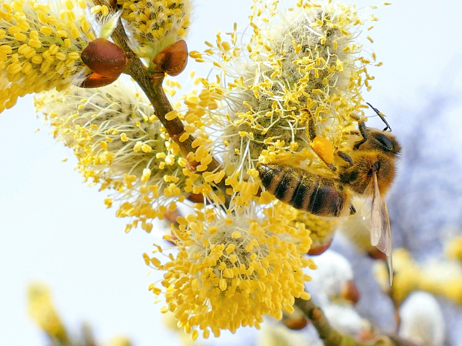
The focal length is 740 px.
(1) Using depth, how far is the spot at column 371, row 195 from the yellow flower cluster at pixel column 122, row 149?
Solution: 2.4 centimeters.
(2) How far do you reckon the honey bee at pixel column 348, row 182 is from the spot at column 315, row 25?
Solution: 1.6 centimeters.
(3) What's the camera depth reading for the yellow flower cluster at pixel column 122, row 149?
Solution: 6.9 centimeters.
(4) what depth is the honey bee at pixel column 348, row 182 at
Solution: 7.1 centimeters.
(5) Depth to the brown bud scale at pixel column 104, row 58, please.
Solution: 5.9 centimeters.
